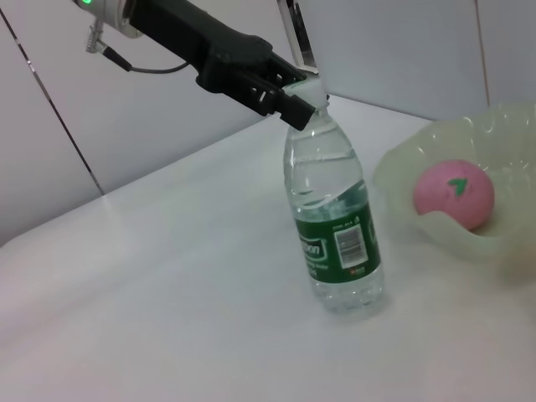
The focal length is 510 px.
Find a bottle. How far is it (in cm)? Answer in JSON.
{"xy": [324, 183], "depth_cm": 36.8}
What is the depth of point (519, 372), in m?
0.329
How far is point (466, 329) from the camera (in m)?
0.372
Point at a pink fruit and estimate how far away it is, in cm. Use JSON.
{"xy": [455, 188], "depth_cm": 44.0}
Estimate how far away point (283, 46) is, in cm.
89.9
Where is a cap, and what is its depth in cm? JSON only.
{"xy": [310, 90], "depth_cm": 35.6}
